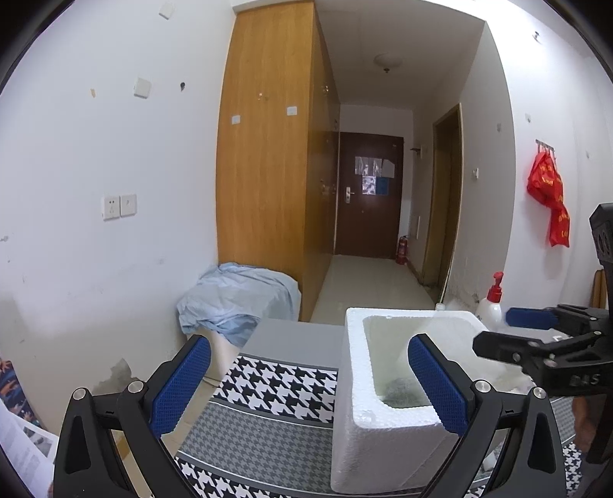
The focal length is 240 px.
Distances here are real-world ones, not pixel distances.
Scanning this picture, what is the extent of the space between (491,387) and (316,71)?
1790 mm

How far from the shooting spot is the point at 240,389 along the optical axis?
32.4cm

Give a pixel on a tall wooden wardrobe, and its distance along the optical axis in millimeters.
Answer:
(269, 164), 1333 millimeters

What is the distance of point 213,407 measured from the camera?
0.279 metres

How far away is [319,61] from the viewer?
136.7 cm

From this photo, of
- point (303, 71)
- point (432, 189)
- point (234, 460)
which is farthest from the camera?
point (432, 189)

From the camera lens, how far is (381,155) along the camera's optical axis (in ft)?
11.443

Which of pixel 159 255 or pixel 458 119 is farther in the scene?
pixel 458 119

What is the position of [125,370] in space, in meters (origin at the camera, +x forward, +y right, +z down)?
(0.699, -0.789, 0.504)

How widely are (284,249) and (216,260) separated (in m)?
0.485

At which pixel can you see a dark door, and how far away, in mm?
[369, 194], 3673 mm

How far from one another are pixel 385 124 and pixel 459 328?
12.906ft

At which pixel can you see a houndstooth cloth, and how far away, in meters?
(276, 387), 0.336 meters

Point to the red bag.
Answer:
(548, 198)

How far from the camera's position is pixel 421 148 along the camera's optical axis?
2885 millimetres

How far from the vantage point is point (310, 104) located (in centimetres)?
125.4

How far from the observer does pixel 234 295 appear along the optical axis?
1.180m

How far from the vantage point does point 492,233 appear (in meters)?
1.249

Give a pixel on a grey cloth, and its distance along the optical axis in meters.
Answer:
(402, 389), 0.260 meters

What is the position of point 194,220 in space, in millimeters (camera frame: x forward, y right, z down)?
(1236, -635, -172)

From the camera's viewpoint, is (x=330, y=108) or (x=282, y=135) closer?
(x=282, y=135)

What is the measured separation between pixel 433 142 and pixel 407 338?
289.3 cm
